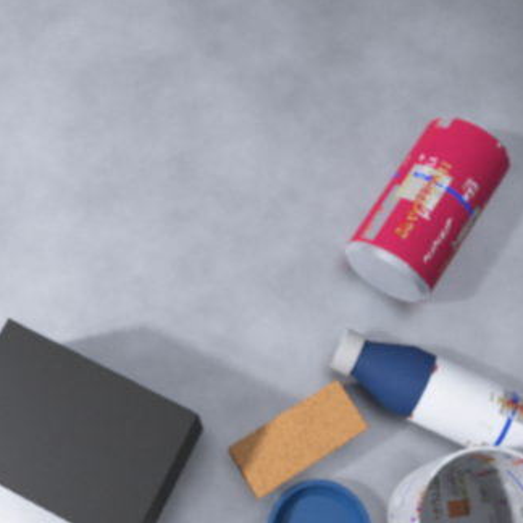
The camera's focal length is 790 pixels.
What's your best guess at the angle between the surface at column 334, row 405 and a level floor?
0 degrees
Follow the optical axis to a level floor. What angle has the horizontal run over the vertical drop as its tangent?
17 degrees
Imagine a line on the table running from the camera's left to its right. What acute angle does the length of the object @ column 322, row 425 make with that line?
32 degrees
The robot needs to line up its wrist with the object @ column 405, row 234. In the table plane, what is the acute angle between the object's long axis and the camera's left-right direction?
56 degrees
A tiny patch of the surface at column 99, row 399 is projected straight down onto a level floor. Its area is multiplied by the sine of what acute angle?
90 degrees
